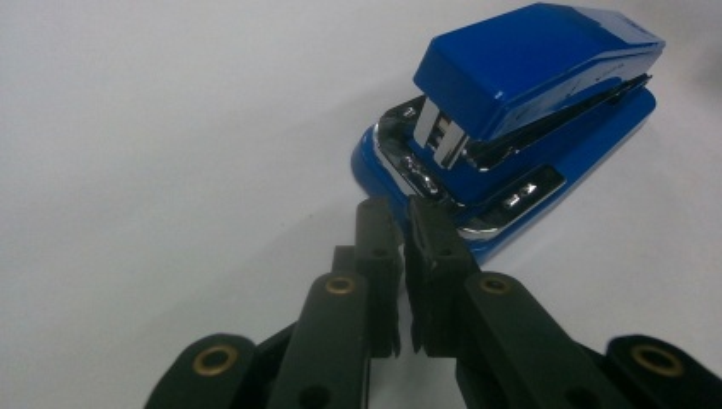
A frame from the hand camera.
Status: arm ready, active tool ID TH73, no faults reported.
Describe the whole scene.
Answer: A blue stapler with shiny metal parts rests on a plain, pale surface. The dark jaws of a gripper reach up from the bottom of the view, with their tips at the near end of the stapler. Nothing else stands out on the surface.
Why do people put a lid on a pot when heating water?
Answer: A lid keeps heat and steam in, so the water boils sooner.
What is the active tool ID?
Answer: TH73
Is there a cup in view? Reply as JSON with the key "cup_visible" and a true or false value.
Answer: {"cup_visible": false}
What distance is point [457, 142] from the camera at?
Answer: 93 millimetres
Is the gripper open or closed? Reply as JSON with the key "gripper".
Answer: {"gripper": "closed"}
